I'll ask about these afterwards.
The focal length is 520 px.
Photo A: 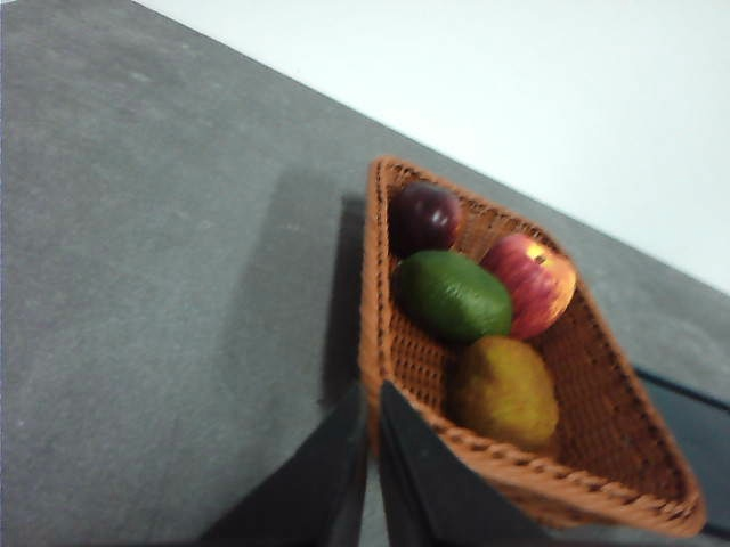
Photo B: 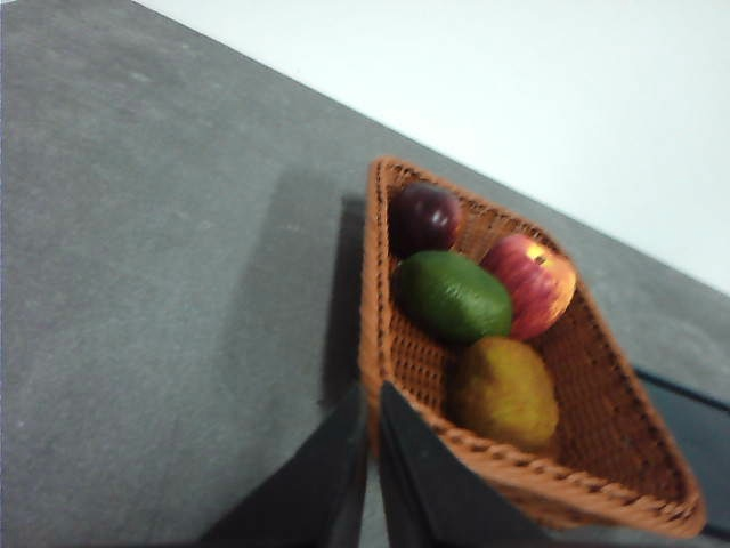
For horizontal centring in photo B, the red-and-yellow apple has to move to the left.
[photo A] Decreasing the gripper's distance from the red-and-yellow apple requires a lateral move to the right.
